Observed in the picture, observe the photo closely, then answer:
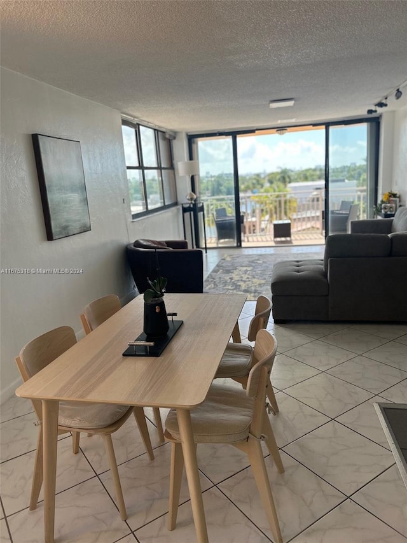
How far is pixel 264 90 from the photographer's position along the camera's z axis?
4.18m

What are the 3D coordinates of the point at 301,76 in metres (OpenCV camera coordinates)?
(0.91, -1.82, 3.67)

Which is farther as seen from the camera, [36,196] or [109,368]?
[36,196]

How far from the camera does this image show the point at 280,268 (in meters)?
4.10

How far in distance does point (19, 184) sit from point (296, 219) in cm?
636

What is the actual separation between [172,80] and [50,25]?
4.88ft

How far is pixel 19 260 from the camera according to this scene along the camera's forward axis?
2914 mm

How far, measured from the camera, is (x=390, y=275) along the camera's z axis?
3.46 metres

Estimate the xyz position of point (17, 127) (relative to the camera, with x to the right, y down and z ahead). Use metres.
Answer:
(-1.39, -1.07, 2.92)

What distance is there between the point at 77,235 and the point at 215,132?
15.4 ft

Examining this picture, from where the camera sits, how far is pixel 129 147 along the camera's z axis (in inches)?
213

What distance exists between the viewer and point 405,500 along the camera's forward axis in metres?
1.70

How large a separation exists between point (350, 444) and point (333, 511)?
463mm

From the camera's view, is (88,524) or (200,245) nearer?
(88,524)

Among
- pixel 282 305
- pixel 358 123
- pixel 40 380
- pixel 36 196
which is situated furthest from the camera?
pixel 358 123

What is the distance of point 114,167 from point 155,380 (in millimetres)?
3700

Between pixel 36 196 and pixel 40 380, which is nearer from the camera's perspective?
pixel 40 380

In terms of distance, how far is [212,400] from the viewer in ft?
5.91

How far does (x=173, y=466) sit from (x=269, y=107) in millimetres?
4782

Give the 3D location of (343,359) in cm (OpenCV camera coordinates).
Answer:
(106, 67, 297)

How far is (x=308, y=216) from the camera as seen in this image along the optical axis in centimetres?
816

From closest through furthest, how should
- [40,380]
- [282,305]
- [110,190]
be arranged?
[40,380]
[282,305]
[110,190]

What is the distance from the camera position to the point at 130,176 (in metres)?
5.41
